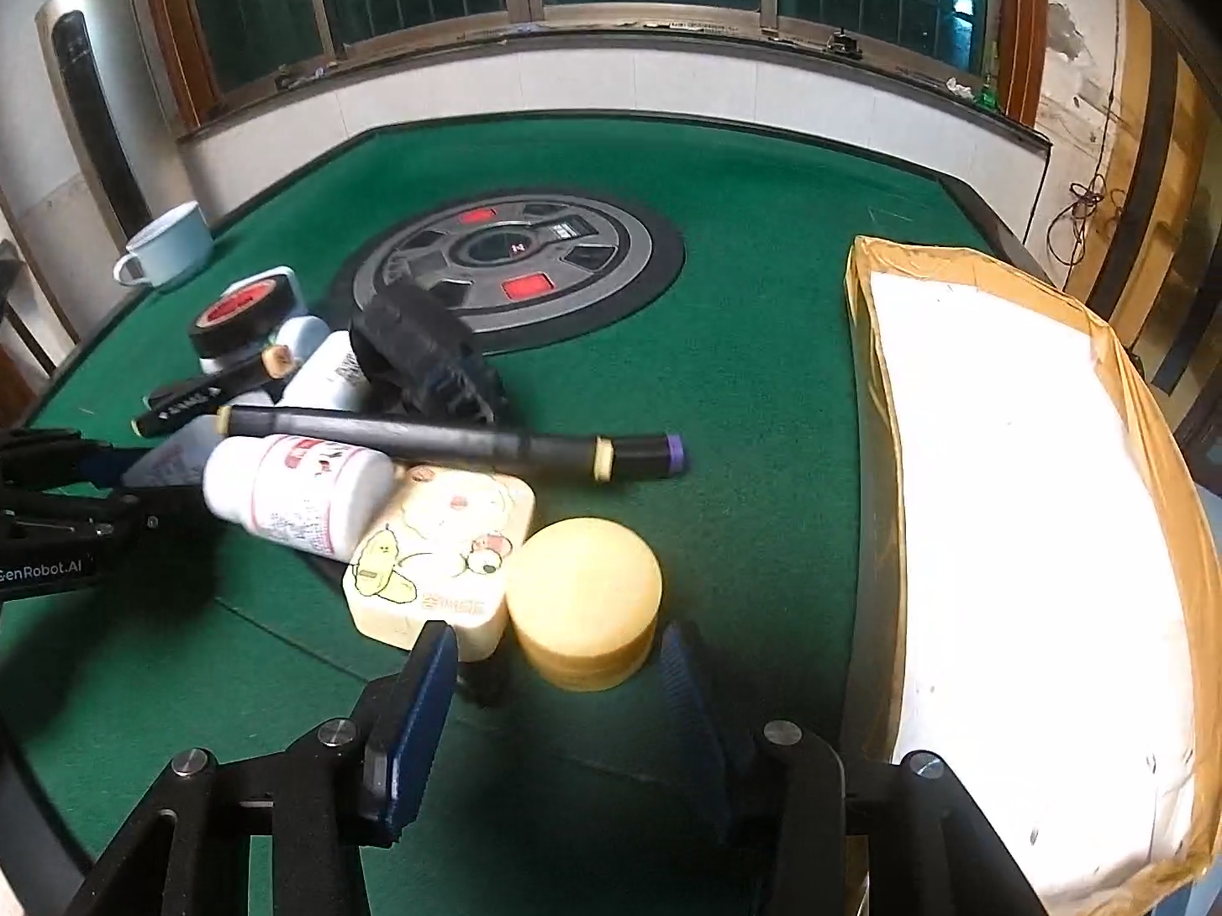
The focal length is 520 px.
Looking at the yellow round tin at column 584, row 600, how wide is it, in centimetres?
about 3.9 centimetres
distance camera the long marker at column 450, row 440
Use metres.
about 0.160 metres
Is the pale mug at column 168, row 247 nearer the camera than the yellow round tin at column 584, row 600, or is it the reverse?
the yellow round tin
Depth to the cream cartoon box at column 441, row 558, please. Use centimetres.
about 14.1 centimetres
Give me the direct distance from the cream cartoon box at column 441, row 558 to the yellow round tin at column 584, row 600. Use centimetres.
about 4.3 centimetres
